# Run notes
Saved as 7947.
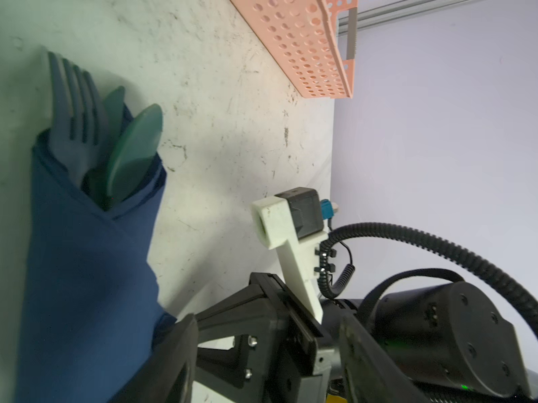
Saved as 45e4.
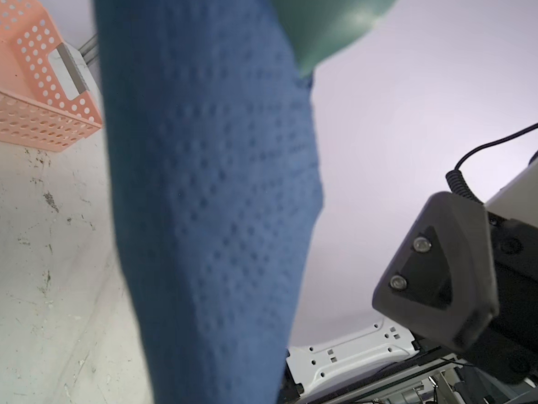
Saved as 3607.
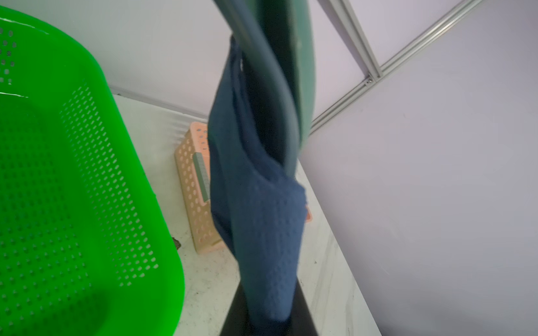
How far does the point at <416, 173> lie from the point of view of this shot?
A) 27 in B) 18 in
A
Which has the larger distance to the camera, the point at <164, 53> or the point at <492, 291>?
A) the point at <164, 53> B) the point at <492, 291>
B
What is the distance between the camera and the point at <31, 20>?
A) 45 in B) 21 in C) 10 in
C
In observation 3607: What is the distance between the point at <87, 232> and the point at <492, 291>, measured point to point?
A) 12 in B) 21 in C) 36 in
C
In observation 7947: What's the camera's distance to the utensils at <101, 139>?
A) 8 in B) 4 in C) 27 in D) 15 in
B
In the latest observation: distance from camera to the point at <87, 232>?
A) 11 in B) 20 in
A
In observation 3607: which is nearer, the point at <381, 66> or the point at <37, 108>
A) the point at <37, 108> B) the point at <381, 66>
A
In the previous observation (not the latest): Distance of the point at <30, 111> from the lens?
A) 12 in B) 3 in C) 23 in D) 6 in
A
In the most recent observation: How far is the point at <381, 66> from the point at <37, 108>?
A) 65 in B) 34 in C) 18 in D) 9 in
B
